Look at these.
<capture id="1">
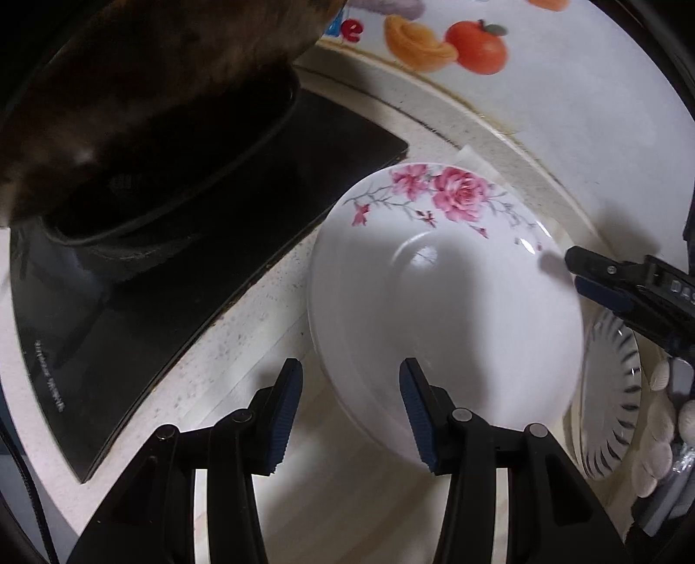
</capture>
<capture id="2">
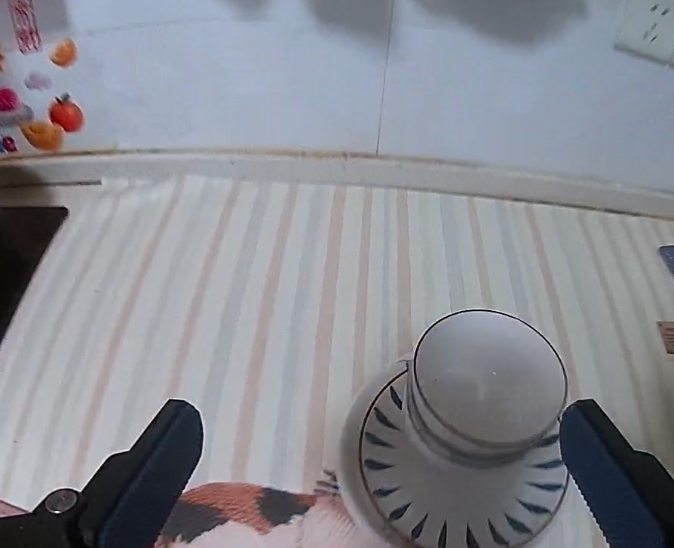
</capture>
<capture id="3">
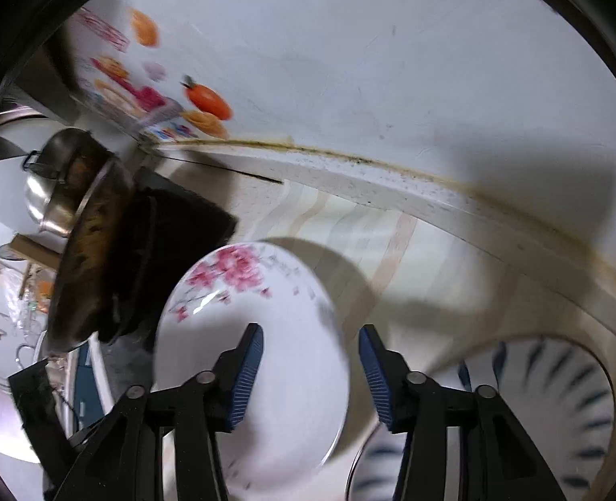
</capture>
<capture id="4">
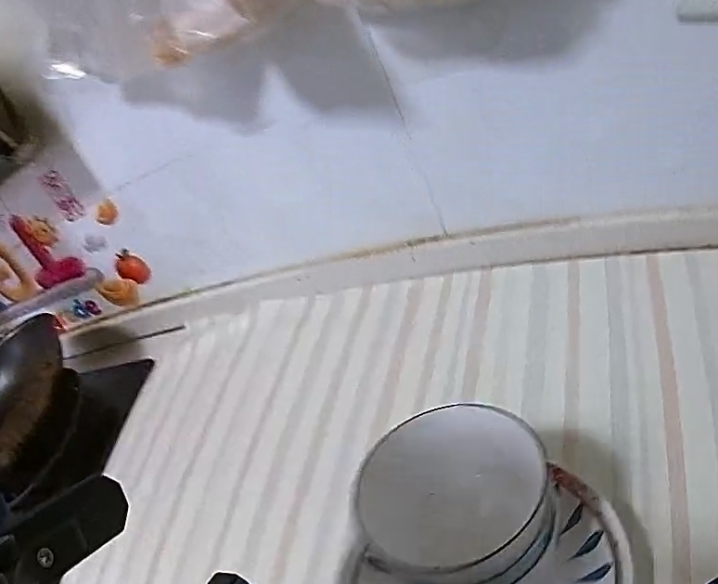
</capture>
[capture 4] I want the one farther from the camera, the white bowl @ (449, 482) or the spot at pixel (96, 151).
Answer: The spot at pixel (96, 151).
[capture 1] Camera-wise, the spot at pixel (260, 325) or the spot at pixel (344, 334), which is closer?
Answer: The spot at pixel (344, 334).
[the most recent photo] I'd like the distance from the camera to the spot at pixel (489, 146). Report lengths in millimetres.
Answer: Roughly 548 mm.
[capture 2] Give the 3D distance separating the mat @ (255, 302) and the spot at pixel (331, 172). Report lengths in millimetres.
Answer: Roughly 215 mm.
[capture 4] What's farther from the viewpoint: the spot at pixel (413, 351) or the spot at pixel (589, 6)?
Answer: The spot at pixel (413, 351).
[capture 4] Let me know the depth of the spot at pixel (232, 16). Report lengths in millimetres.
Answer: Roughly 388 mm.
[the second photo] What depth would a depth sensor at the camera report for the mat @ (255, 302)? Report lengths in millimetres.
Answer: Roughly 500 mm.
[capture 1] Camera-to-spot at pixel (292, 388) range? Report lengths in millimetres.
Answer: Roughly 95 mm.
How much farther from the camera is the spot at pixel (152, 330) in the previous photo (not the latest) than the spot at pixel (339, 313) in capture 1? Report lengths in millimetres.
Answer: 127 mm.
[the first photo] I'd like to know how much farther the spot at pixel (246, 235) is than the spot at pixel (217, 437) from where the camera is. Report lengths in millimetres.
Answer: Roughly 115 mm.
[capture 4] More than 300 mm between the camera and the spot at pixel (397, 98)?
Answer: Yep.
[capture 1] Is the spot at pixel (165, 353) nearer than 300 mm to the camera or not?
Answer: Yep.
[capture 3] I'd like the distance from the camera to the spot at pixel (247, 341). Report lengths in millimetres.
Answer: Roughly 99 mm.
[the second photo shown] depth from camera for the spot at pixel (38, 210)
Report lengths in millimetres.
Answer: Roughly 585 mm.
